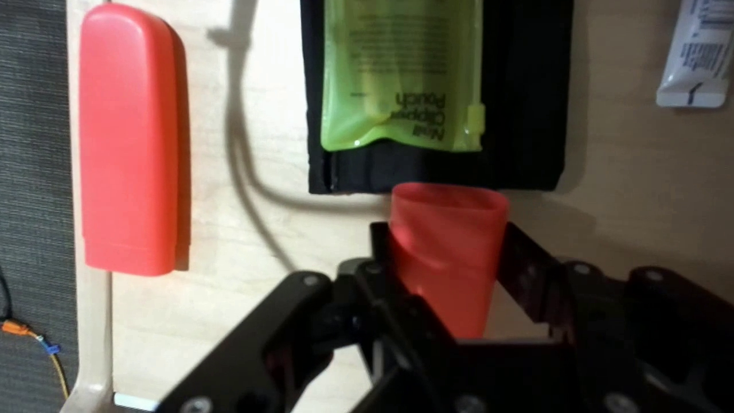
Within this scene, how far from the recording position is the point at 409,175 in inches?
6.48

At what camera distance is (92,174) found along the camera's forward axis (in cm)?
18.3

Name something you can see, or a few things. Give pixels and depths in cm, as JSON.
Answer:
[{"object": "small tube", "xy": [696, 63], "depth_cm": 15.1}, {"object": "black case", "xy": [367, 169], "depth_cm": 16.4}, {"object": "green pouch", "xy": [401, 74], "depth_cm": 14.8}]

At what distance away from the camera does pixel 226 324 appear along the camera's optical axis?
21.8 cm

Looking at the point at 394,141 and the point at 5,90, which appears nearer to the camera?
the point at 394,141

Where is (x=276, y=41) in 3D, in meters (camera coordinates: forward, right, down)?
(0.178, -0.039, -0.070)

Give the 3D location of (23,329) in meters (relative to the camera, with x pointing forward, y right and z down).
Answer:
(1.115, -0.915, 0.322)

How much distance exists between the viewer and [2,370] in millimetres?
1172

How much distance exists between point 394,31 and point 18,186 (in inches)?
48.27

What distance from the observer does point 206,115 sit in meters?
0.189

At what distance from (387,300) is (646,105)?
0.459 feet

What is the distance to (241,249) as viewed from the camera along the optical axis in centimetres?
20.5

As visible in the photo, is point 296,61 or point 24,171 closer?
point 296,61

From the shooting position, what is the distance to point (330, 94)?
0.153 metres

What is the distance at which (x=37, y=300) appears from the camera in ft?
3.601

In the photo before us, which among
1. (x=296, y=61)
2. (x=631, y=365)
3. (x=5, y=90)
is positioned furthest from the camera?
(x=5, y=90)

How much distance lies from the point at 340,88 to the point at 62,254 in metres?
1.193

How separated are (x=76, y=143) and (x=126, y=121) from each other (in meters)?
0.036
